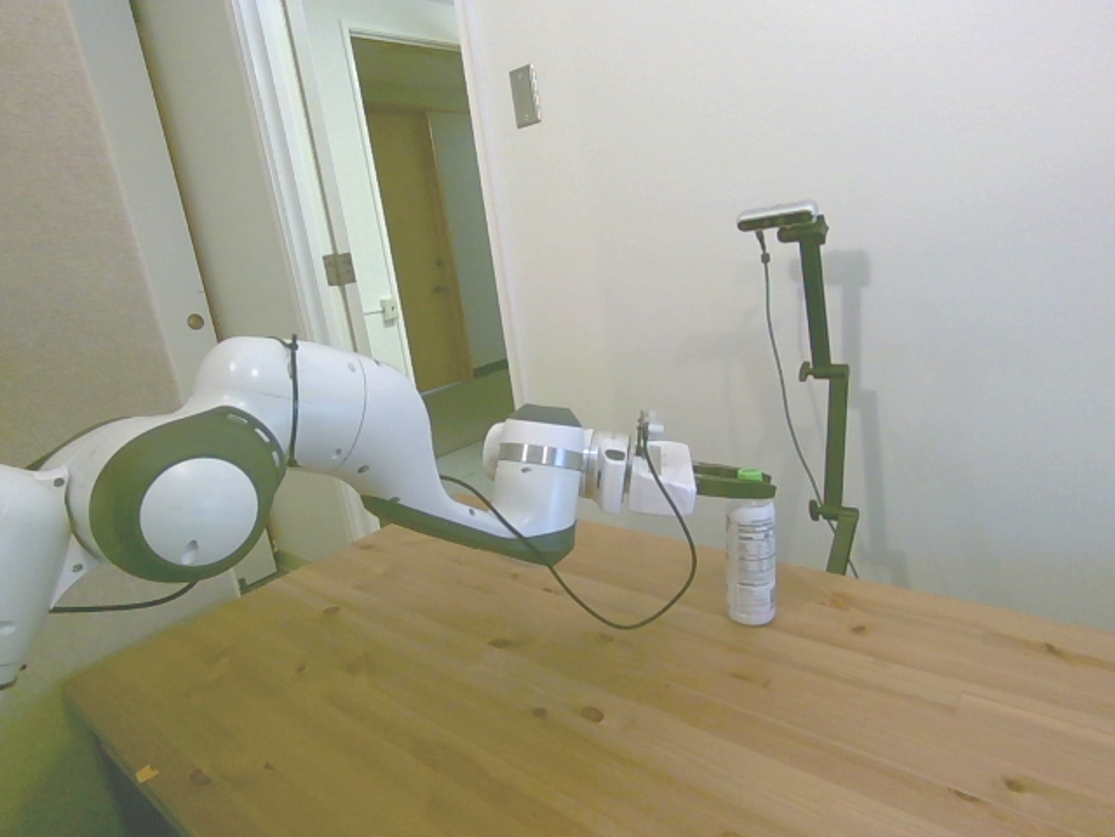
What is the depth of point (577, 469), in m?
0.770
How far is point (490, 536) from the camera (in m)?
0.698
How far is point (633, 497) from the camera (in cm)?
76.8
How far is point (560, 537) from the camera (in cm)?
73.3
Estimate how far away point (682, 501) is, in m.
0.750
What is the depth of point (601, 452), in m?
0.814
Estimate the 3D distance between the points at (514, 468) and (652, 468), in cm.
17.4
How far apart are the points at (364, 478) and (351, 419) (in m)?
0.063
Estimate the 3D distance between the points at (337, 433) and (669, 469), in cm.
39.0
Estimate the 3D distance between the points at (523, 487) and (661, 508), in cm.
15.4
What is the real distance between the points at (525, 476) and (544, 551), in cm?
8.1
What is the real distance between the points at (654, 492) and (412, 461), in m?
0.274
